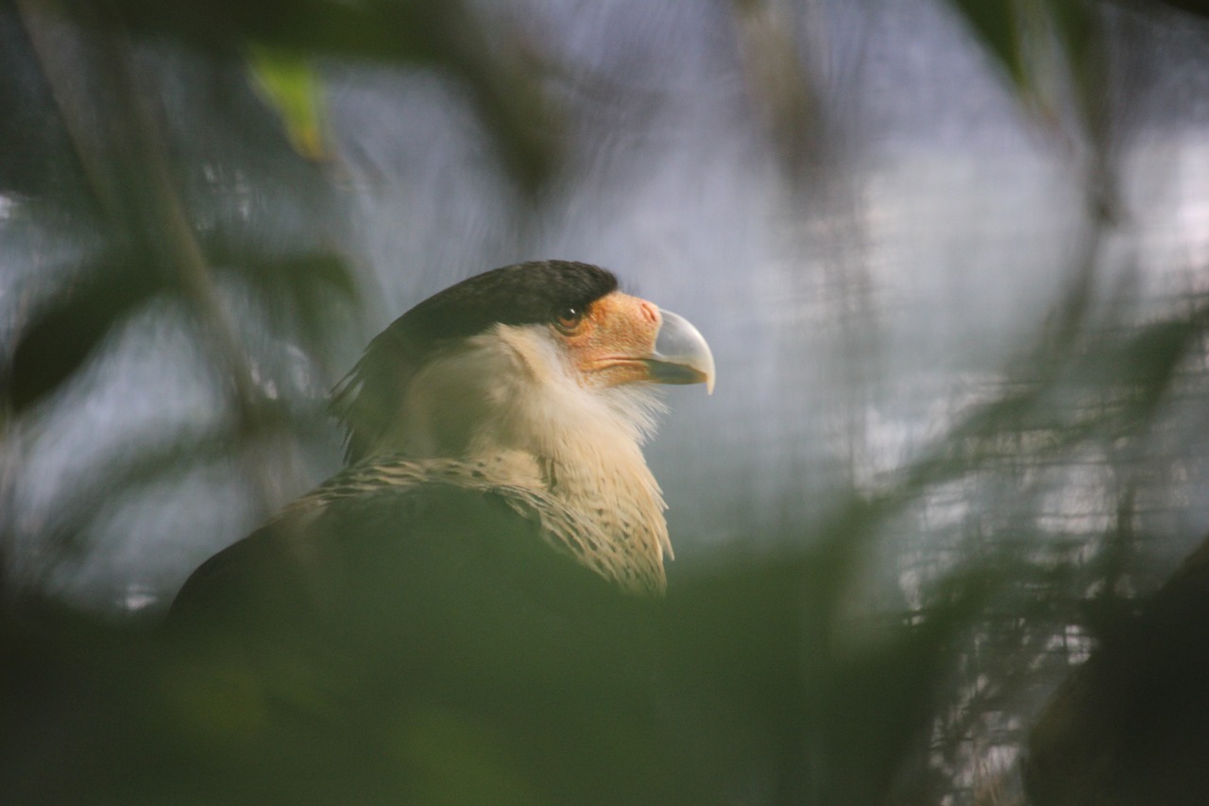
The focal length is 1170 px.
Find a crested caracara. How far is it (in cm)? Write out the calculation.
Pixel: (469, 541)
Endpoints: (319, 774), (624, 294)
Apparent size = √((624 − 319)² + (774 − 294)²) = 569 px
Real size ≈ 16.5 cm
Depth = focal length × real size / apparent size = 1170 × 16.5 / 569 = 33.9 cm
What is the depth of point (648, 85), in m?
0.264
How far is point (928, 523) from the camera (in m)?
0.192
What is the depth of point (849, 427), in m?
0.205
